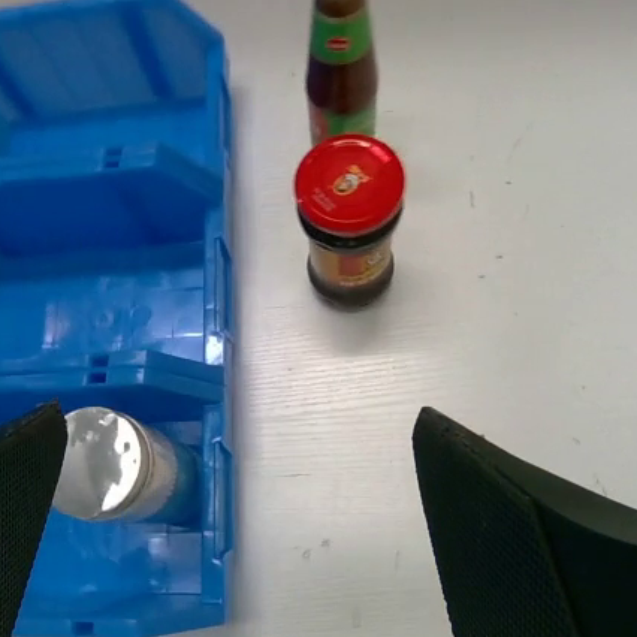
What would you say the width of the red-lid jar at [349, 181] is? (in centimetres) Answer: 5.8 cm
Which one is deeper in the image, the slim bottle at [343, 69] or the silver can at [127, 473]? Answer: the slim bottle
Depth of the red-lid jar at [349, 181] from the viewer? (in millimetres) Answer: 343 mm
